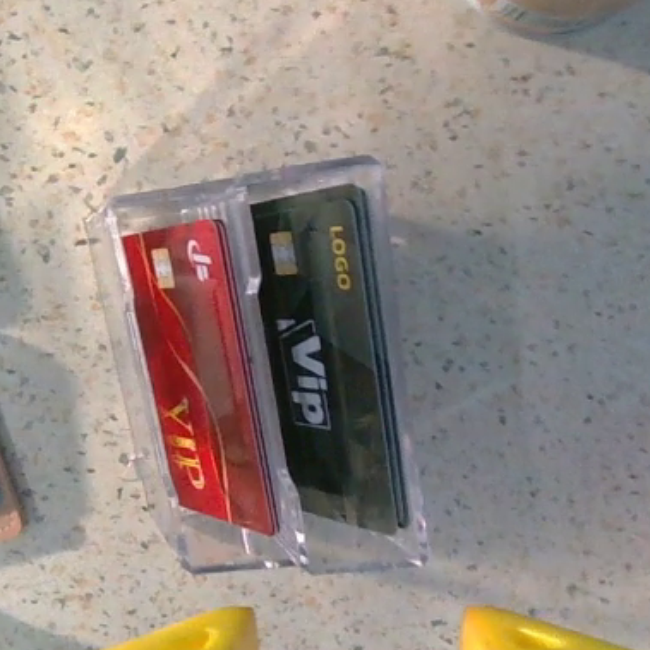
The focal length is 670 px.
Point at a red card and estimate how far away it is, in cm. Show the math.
Location: (184, 299)
Opposite edges: (172, 227), (224, 519)
Size in the image = sqrt((224 - 172)^2 + (519 - 227)^2) = 297 px
Physical size ≈ 8.4 cm
Depth = focal length * physical size / size in the image = 670 * 8.4 / 297 = 18.9 cm
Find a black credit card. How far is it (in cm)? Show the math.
Location: (318, 297)
Opposite edges: (304, 194), (351, 524)
Size in the image = sqrt((351 - 304)^2 + (524 - 194)^2) = 333 px
Physical size ≈ 8.5 cm
Depth = focal length * physical size / size in the image = 670 * 8.5 / 333 = 17.1 cm
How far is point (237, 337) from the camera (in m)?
0.170
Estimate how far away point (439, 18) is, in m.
0.204
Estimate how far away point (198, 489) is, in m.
0.204
